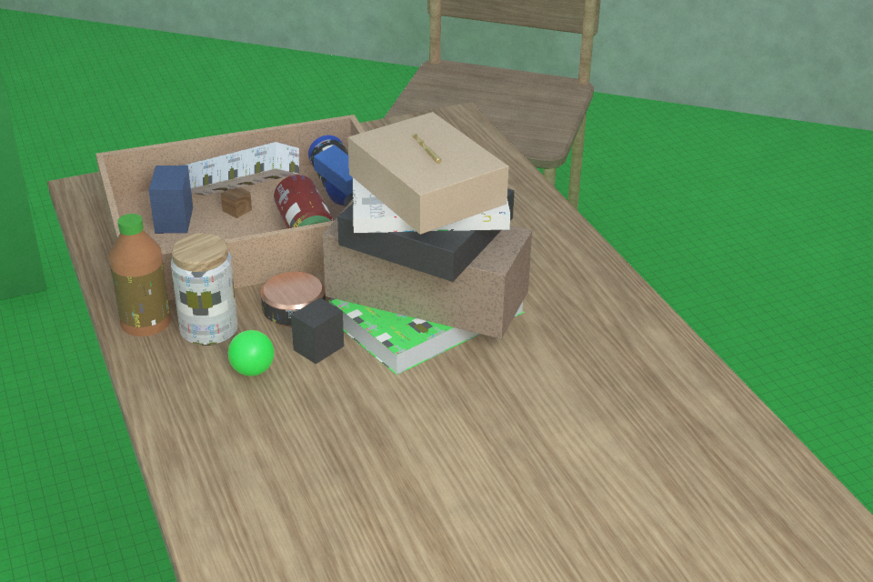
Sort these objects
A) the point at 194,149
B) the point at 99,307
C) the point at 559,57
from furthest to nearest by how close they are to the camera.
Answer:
the point at 559,57 → the point at 194,149 → the point at 99,307

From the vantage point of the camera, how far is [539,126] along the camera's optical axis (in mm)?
2835

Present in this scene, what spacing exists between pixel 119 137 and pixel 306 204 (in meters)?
2.145

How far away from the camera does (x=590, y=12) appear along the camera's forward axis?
2.906 metres

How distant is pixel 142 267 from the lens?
1.545 metres

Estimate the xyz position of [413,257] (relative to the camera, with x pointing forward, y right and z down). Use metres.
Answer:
(1.495, -0.028, -0.040)

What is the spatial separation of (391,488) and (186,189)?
2.089 ft

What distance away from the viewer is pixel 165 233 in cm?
179.7

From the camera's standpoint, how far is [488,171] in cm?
146.3

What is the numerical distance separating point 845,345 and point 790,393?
247mm

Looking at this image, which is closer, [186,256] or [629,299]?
[186,256]

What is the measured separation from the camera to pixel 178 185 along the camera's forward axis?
176.6cm

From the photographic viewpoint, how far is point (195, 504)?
1361mm

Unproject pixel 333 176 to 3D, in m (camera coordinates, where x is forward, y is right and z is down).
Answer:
(1.799, -0.150, -0.166)

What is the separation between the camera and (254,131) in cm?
190.3

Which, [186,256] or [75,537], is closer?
[186,256]

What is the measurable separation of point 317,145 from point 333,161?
0.374ft
